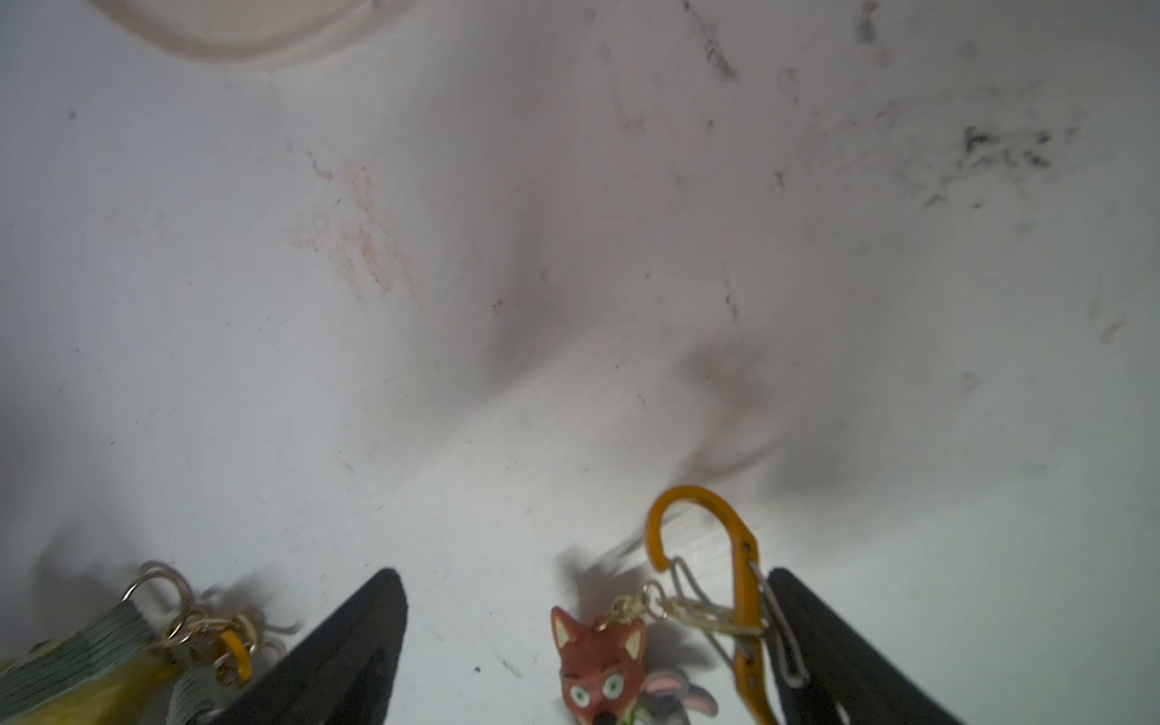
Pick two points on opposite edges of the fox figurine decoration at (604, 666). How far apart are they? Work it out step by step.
Actual span ~ 2.3 cm
Opposite edges: (561, 666), (644, 666)
Apparent span = 644 - 561 = 83 px
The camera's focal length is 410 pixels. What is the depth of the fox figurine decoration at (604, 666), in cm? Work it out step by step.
Depth = focal length * actual span / apparent span = 410 * 2.3 / 83 = 11.4 cm
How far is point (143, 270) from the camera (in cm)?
16.0
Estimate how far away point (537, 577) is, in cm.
13.7
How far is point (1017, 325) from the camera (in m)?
0.092
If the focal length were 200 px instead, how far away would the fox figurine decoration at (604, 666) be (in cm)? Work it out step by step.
Depth = focal length * actual span / apparent span = 200 * 2.3 / 83 = 5.5 cm
